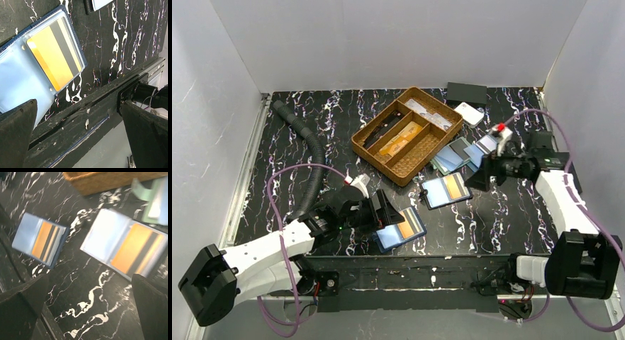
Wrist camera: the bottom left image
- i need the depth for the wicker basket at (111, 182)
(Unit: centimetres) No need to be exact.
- 28 cm
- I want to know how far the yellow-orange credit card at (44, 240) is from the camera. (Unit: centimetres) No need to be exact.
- 36 cm
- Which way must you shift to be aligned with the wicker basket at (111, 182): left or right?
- right
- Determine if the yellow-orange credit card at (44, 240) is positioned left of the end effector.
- yes
